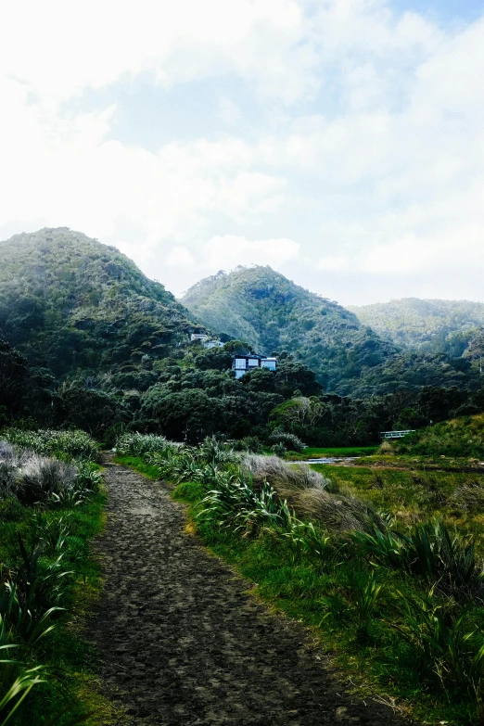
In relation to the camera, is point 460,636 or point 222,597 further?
point 222,597

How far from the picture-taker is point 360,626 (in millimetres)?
4879

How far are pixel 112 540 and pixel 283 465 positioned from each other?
4.19 m

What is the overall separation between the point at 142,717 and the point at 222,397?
56751 millimetres

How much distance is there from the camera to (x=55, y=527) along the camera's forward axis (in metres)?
8.57

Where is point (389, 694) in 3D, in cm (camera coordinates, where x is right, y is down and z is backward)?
(111, 249, -395)

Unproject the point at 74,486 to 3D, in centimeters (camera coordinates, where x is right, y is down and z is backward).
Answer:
(-420, 309, -1318)

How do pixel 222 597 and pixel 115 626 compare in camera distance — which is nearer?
pixel 115 626

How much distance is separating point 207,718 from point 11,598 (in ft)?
6.10

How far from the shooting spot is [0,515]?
9.69 metres

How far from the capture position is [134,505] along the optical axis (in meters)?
13.8

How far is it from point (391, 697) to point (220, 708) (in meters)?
1.28

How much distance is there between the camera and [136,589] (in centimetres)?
680

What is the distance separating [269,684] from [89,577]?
3669mm

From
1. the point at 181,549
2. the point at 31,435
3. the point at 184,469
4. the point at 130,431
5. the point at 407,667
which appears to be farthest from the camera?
the point at 130,431

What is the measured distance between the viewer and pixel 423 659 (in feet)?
13.5

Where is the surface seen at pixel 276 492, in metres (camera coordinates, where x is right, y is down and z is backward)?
(0.68, 2.53, -10.24)

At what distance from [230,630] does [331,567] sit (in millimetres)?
1787

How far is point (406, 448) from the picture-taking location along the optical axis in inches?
1436

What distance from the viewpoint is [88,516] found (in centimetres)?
1099

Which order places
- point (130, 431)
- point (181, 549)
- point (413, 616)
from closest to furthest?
point (413, 616) < point (181, 549) < point (130, 431)

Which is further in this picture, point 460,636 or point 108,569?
point 108,569

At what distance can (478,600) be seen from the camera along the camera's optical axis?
5680 millimetres
